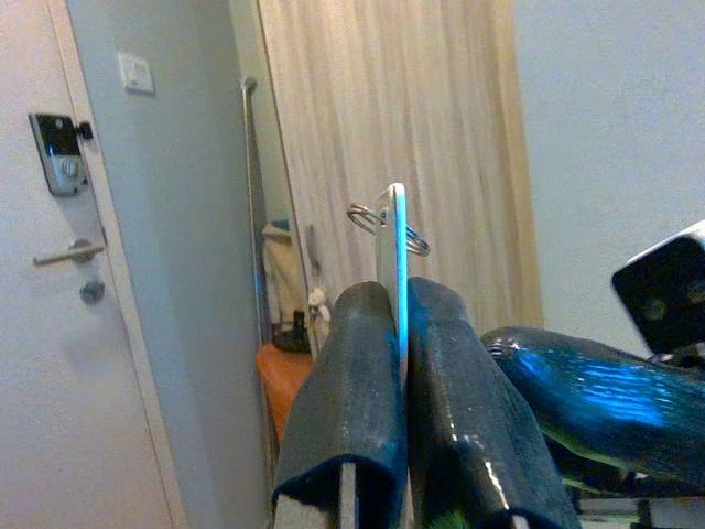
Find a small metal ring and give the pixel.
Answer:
(359, 214)

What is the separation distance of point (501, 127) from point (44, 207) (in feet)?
2.70

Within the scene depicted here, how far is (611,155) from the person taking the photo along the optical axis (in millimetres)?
570

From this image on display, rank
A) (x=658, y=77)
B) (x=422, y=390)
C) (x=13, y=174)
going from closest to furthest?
(x=422, y=390) → (x=658, y=77) → (x=13, y=174)

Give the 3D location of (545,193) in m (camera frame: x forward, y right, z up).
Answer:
(0.633, 0.270, 0.101)

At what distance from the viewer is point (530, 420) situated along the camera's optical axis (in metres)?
0.06

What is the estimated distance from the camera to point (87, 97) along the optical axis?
88.0cm

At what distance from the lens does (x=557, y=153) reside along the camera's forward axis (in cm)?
61.1

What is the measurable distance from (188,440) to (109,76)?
2.667 feet

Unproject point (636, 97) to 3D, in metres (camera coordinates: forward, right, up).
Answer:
(0.539, 0.341, 0.204)

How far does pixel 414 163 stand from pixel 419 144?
35mm

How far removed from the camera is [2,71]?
76.6cm

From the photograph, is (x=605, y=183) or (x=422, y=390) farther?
(x=605, y=183)

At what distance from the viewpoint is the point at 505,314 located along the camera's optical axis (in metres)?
0.82

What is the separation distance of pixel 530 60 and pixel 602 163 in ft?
0.56

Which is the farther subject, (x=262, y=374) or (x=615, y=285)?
(x=262, y=374)

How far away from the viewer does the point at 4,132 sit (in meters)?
0.76

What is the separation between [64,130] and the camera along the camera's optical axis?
843 millimetres
